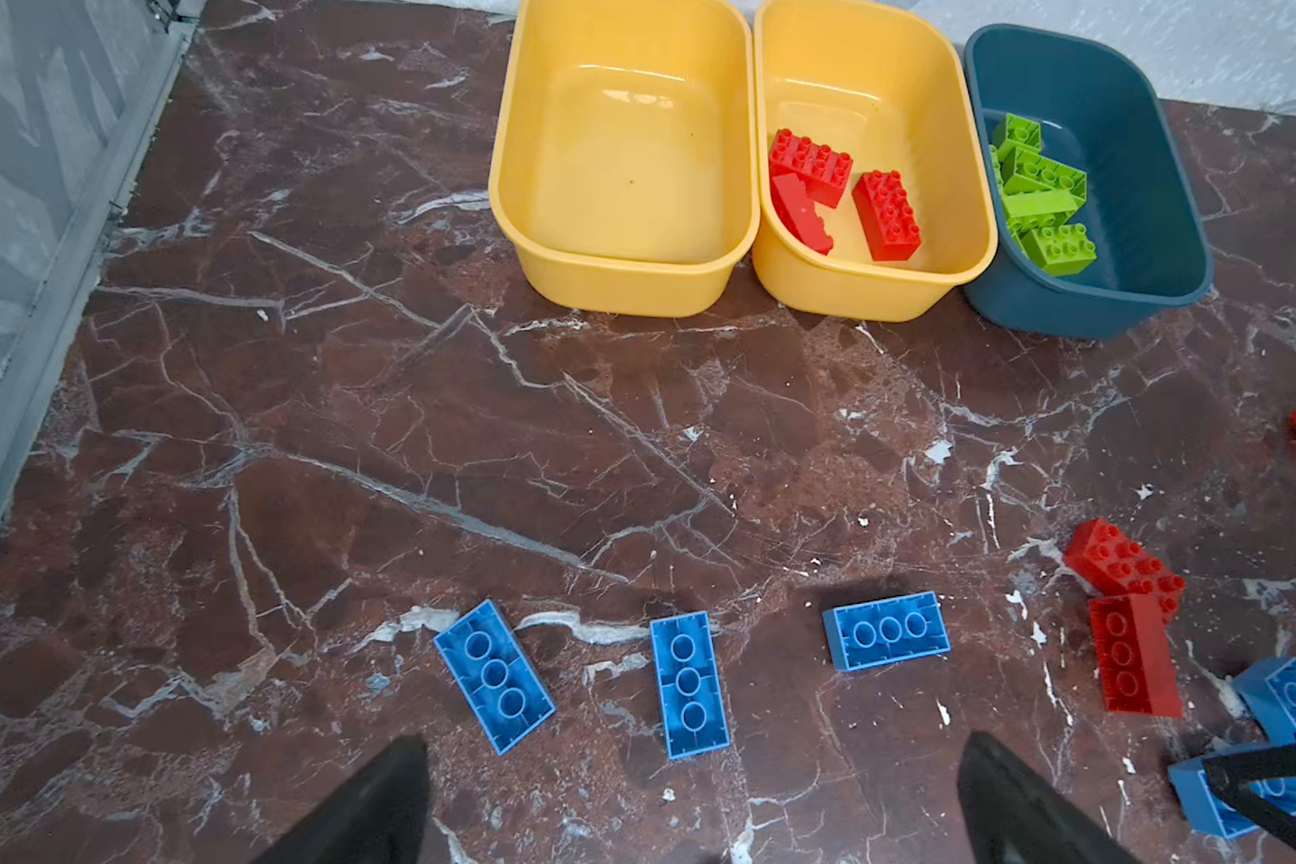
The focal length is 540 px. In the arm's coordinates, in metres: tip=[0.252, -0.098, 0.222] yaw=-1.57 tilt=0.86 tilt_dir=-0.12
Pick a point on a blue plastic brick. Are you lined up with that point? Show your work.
Blue plastic brick: at (688, 686)
Going straight down, the gripper lands at: (629, 722)
Gap right in the image: about 0.030 m
Gap up in the image: about 0.017 m
Image right, in the arm's axes = (cos(yaw), sin(yaw)) = (cos(-1.57), sin(-1.57)) = (0.001, -1.000)
Image up, in the arm's axes = (-sin(yaw), cos(yaw)) = (1.000, 0.001)
Move = gap right * image right + gap up * image up = 0.030 * (0.001, -1.000) + 0.017 * (1.000, 0.001) = (0.017, -0.030) m
Target = tip + move = (0.252, -0.098) + (0.017, -0.030) = (0.269, -0.128) m
Distance to move = sqrt(0.017^2 + (-0.030)^2) = 0.034 m
Lined up (within 0.02 m)? 0.034 >= 0.02, so no
